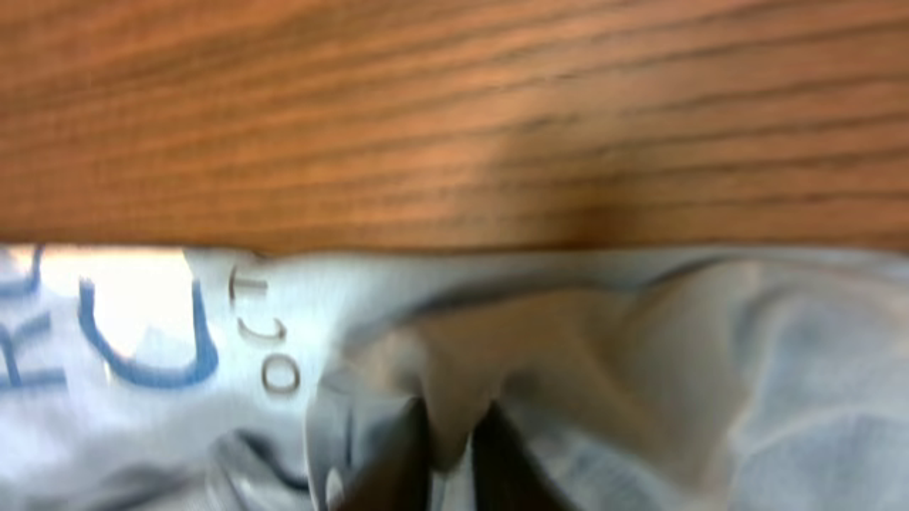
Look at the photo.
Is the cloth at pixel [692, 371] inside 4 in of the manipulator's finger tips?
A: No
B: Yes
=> B: Yes
